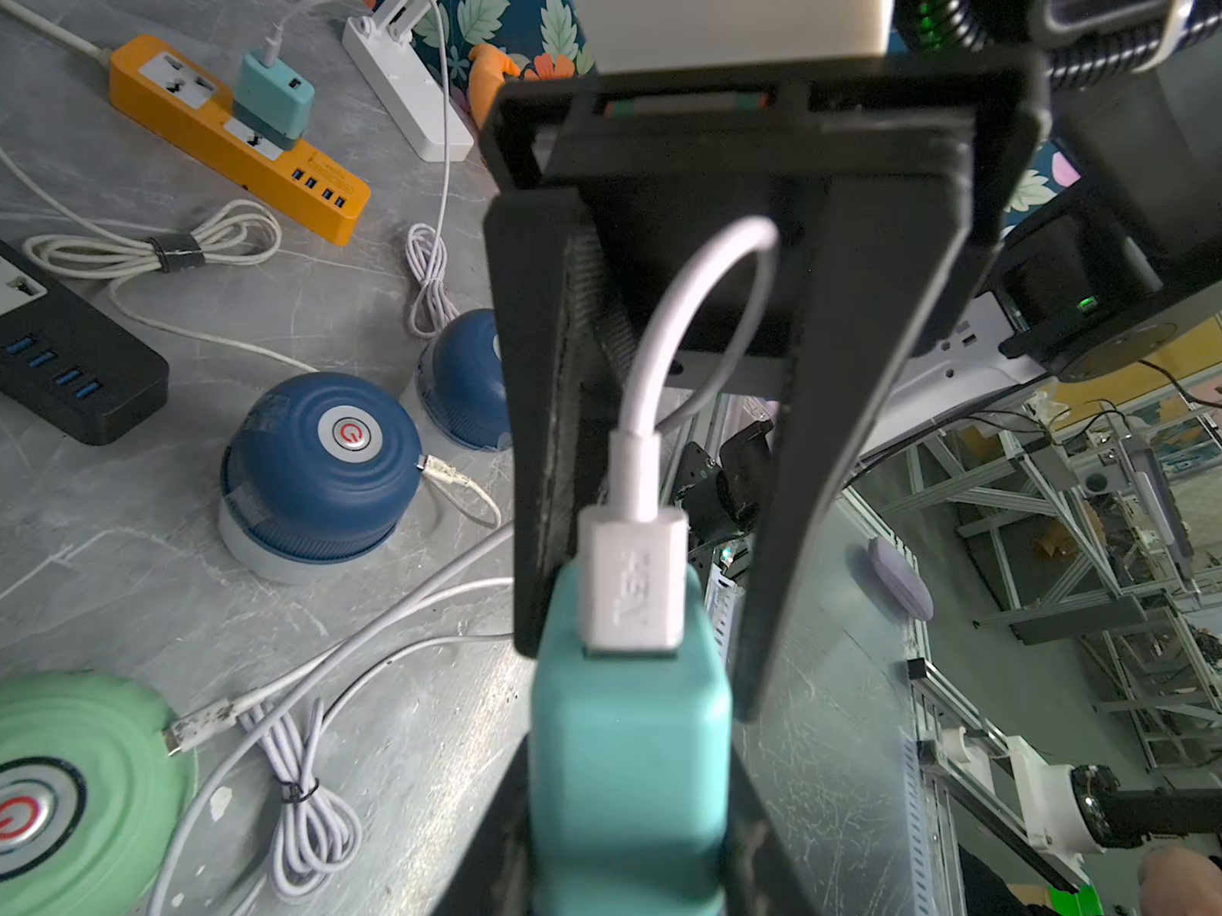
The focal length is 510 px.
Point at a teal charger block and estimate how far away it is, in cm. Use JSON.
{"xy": [599, 812], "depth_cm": 6.5}
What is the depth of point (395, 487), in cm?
26.4
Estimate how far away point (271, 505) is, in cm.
23.1
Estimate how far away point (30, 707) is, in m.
0.16
